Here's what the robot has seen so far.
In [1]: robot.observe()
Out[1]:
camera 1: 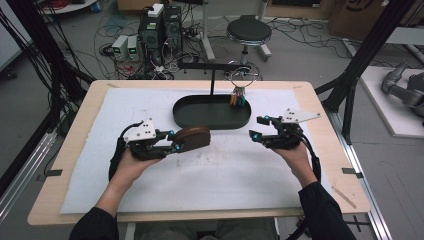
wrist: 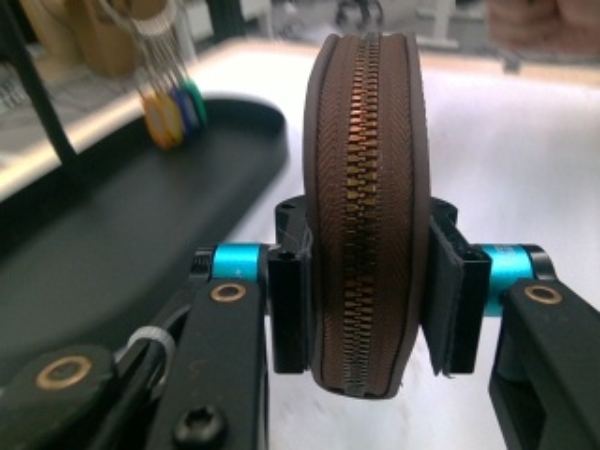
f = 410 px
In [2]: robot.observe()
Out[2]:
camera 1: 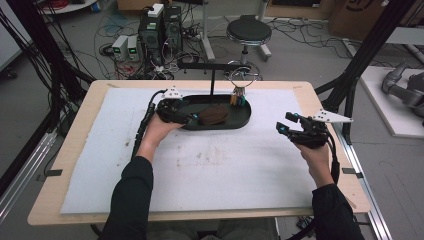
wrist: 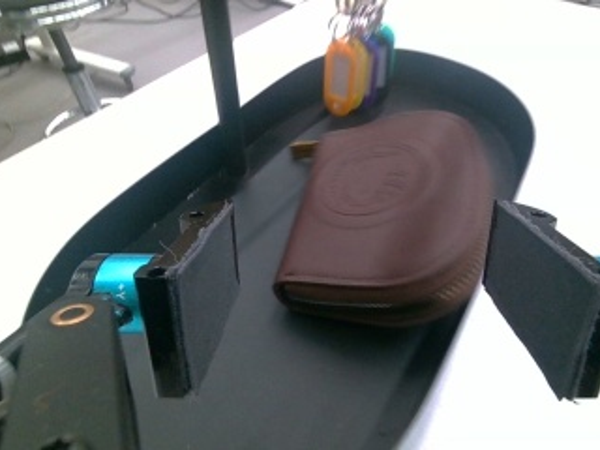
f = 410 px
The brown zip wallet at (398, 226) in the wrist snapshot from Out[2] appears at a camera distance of 0.18 m.
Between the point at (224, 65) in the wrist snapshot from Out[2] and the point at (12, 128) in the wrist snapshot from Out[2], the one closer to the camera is the point at (224, 65) in the wrist snapshot from Out[2].
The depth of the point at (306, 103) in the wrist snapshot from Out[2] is 0.28 m.
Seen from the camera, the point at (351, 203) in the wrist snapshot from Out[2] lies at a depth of 0.19 m.
